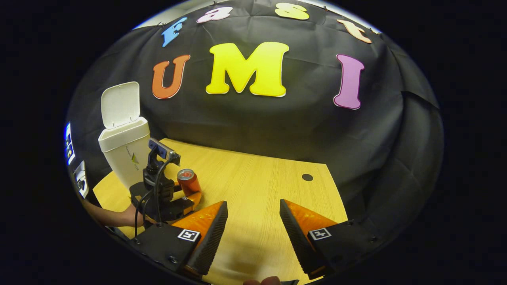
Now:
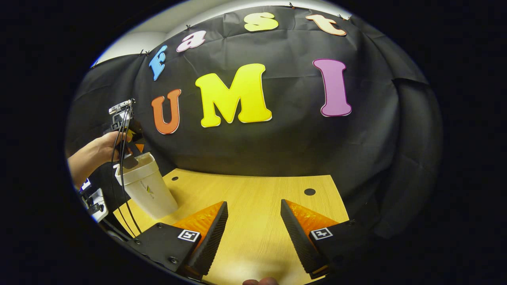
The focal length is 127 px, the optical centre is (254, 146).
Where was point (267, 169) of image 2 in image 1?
[266, 148]
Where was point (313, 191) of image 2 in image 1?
[310, 177]
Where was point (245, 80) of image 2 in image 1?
[265, 54]
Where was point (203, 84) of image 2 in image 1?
[218, 51]
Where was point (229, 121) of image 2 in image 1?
[239, 91]
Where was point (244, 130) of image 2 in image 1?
[253, 103]
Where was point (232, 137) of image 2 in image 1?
[237, 109]
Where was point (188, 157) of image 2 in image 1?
[182, 126]
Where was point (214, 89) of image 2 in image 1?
[230, 57]
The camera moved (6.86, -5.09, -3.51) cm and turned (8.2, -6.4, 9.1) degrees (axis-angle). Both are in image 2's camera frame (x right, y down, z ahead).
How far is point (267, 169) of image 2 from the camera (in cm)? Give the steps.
In image 1: (266, 148)
Lens distortion: small
Corrected for the turn = (266, 148) rotated by (-8.2, 6.4, -9.1) degrees = (282, 163)
Parallax in x = 282 - 267 = 15 px
Pixels from centre = 282 - 254 = 28 px
Depth = (focal length * move right - pixels from centre * move ahead) / parallax = (127 * 6.86 - 28 * (-3.51)) / 15 = (871.22 - (-98.28)) / 15 = 969.5 / 15 = 64.6 cm
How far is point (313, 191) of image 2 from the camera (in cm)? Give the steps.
In image 1: (310, 177)
Lens distortion: too large to triangulate
Estimated depth ≈ 49.8 cm
